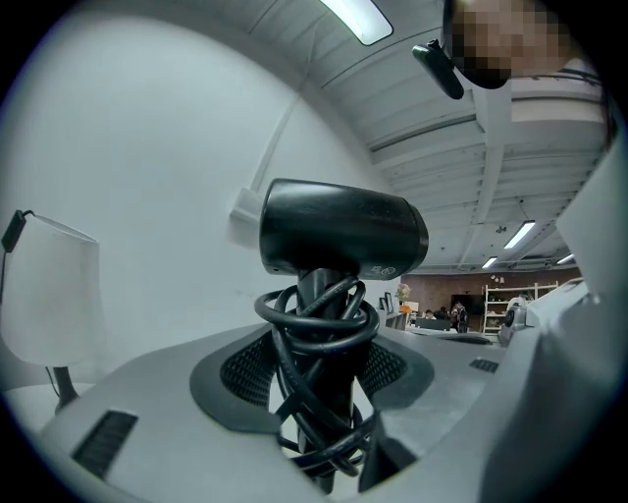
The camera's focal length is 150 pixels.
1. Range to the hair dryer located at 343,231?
The hair dryer located at 343,231 sits about 97 mm away.
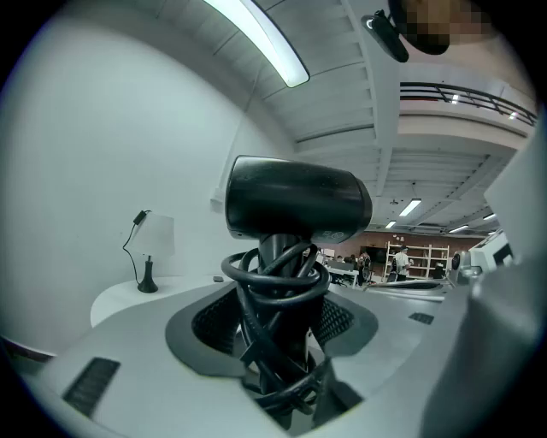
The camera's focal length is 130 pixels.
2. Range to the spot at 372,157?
The spot at 372,157 sits about 1683 mm away.
